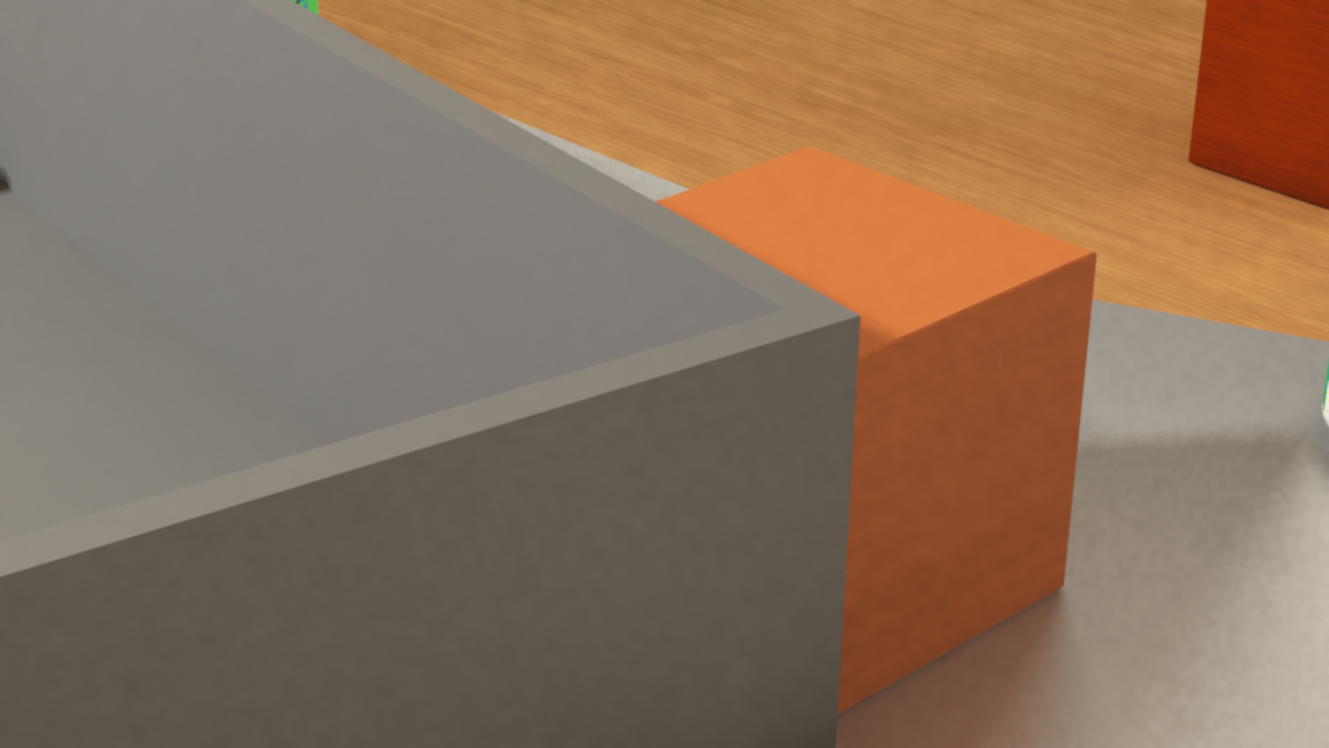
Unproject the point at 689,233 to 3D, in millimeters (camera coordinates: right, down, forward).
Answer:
(3, -19, 354)

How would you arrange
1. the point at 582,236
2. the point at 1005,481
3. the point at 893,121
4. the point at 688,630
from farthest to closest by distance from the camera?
the point at 893,121
the point at 1005,481
the point at 582,236
the point at 688,630

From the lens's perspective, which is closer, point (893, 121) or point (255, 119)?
point (255, 119)

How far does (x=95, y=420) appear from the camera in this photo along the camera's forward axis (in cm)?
45.8

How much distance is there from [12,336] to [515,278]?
0.141 metres

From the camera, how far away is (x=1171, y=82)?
7.998 feet

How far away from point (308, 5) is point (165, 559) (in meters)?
0.347

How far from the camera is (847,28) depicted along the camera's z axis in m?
2.555

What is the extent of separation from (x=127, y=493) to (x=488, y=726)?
135 mm

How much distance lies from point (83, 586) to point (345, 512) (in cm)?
3.1

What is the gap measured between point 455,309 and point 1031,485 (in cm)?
9.2

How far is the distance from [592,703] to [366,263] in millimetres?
119

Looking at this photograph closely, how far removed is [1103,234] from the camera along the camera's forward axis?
2.114m

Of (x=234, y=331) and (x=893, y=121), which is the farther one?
(x=893, y=121)

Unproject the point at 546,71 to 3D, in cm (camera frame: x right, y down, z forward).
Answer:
(-10.9, -27.8, 243.1)

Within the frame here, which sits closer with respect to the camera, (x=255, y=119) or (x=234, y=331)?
(x=255, y=119)

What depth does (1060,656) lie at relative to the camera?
40.2 cm

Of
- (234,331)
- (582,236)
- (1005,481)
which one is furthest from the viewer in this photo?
(234,331)

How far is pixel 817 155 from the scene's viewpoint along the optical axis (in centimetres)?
42.7

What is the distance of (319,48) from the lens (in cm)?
42.0

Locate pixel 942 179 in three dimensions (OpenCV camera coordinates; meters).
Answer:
(0.232, -0.162, 2.212)

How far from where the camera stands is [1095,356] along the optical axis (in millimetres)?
496

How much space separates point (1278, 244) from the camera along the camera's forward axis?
82.82 inches
